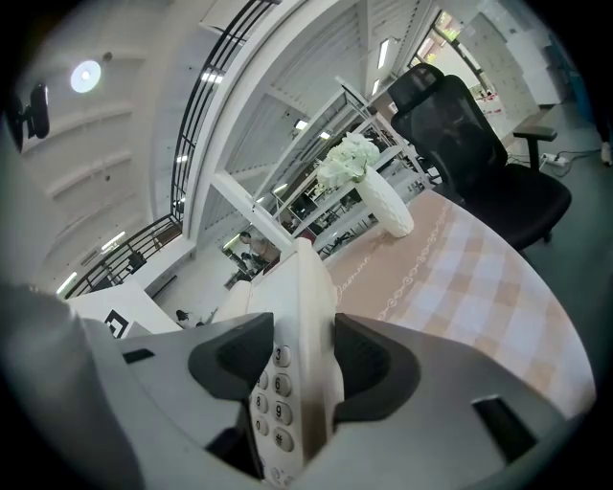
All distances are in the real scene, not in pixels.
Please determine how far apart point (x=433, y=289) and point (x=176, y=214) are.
5.17 metres
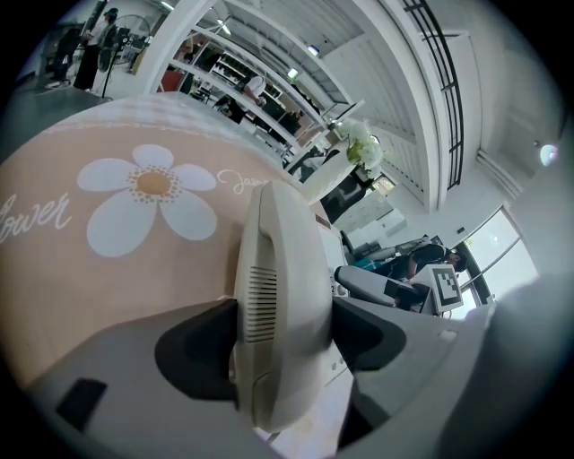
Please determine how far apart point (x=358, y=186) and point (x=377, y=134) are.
3.15 metres
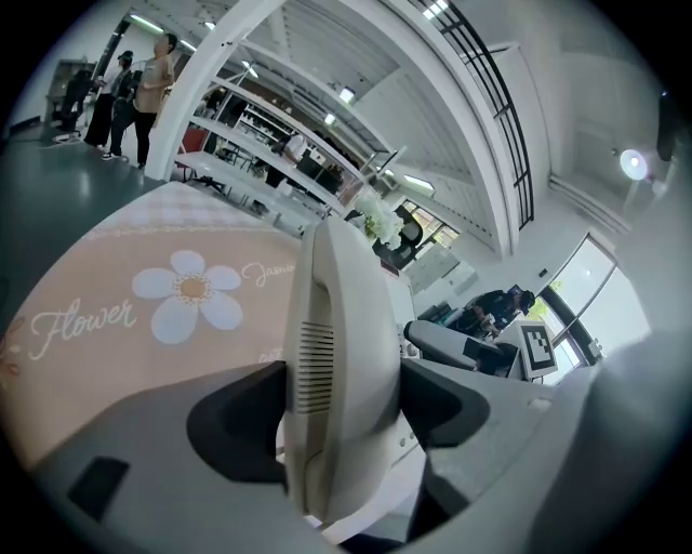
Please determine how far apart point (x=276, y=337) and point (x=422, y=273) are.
3.94 metres
